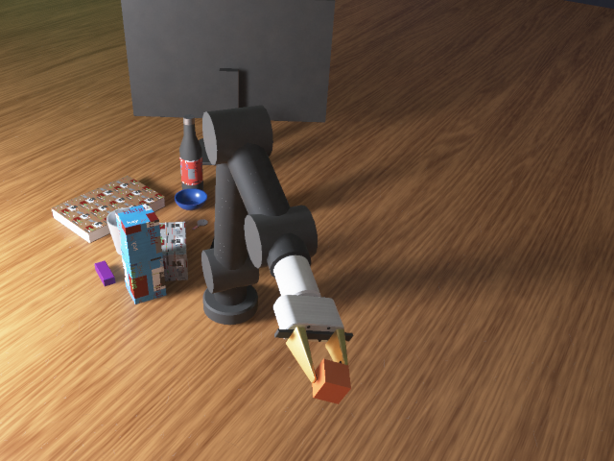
What distance separates the spot at pixel x=163, y=206 from the camera in centimeters?
Approx. 166 centimetres.
Depth comparison between the cube at x=331, y=381 and the spot at pixel x=125, y=199: which is farther?
The spot at pixel x=125, y=199.
Work out how far the spot at pixel x=226, y=424 is from the camera's viewpoint. Give it in centimeters.
Approx. 109 centimetres.
Tell me the distance between the camera and the book at x=100, y=203. Give it in centimeters.
Approx. 161 centimetres.
Say the depth of the bottle at x=191, y=157. Give it in centimeters.
Approx. 164 centimetres.
What's the distance to the monitor at x=229, y=57 from the camera position in centimeters?
Approx. 176 centimetres.
